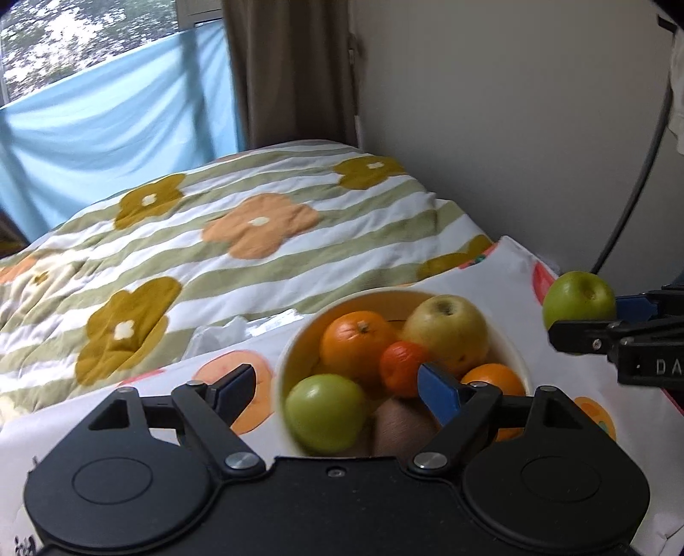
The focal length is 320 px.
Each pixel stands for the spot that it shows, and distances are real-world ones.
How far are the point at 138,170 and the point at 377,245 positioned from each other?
1.176 meters

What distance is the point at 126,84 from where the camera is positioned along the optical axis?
888mm

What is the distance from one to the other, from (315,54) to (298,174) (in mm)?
644

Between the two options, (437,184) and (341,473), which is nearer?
(341,473)

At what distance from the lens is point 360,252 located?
66.6 centimetres

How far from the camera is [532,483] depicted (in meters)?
0.047

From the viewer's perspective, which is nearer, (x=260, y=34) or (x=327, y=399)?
(x=327, y=399)

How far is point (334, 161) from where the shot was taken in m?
1.015

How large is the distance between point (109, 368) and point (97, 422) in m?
0.553

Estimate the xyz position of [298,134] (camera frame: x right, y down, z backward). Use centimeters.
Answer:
(-17.0, -71.6, -127.3)

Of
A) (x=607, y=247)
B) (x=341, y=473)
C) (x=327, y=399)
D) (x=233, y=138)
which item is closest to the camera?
(x=341, y=473)

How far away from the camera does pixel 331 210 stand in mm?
796

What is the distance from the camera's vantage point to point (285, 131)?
48.94 inches

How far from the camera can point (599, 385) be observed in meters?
0.226

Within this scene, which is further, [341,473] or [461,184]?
[461,184]

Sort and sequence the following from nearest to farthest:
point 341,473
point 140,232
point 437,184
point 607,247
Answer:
point 341,473, point 607,247, point 140,232, point 437,184

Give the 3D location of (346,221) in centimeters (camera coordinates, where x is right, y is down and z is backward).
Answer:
(2.3, -18.0, -75.7)

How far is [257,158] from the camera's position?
1.017 meters

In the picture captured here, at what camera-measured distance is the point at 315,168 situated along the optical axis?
97.1 centimetres

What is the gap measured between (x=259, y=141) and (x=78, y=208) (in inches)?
36.01

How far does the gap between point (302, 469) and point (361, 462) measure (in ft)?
0.043

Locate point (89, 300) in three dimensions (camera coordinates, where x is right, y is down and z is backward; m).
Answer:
(-0.607, 0.010, -0.611)

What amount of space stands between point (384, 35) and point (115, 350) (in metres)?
1.276
